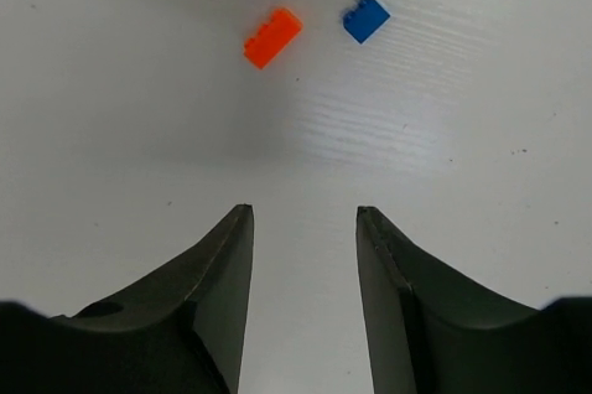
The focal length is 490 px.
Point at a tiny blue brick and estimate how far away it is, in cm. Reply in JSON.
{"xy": [362, 20], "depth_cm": 18.5}
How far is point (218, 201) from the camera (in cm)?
23.6
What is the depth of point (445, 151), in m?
0.221
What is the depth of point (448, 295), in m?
0.079
